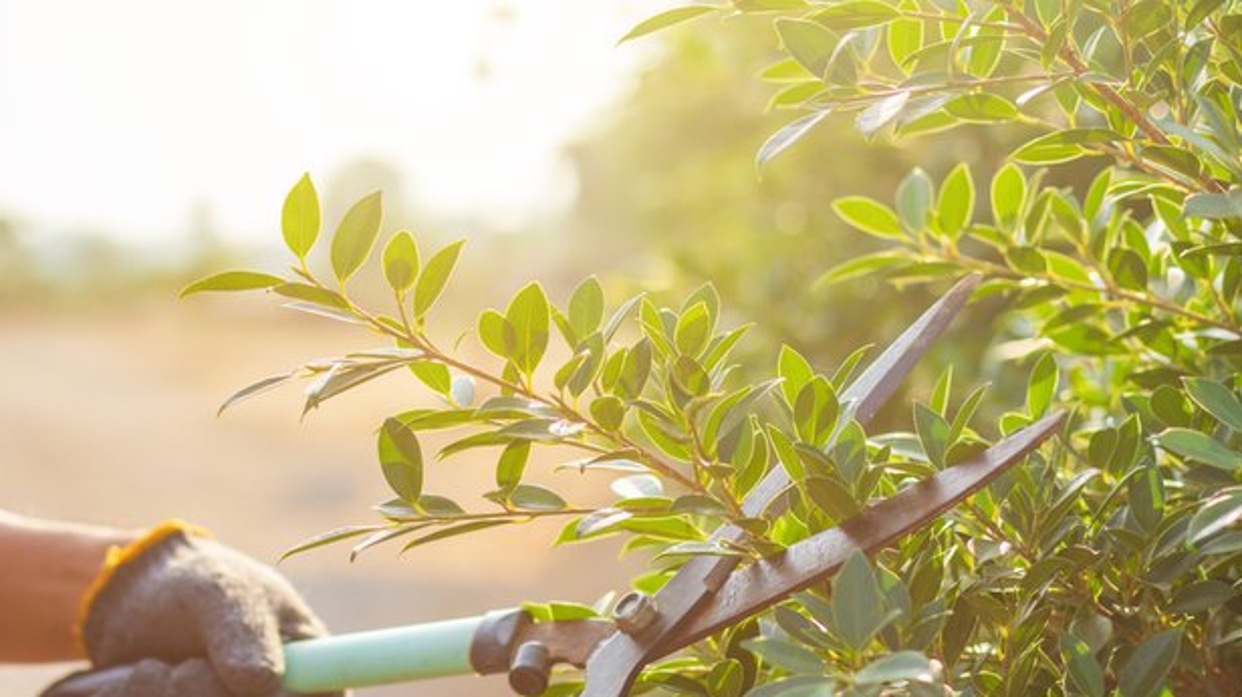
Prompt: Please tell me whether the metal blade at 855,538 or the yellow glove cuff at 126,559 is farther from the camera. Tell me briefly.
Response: Probably the yellow glove cuff.

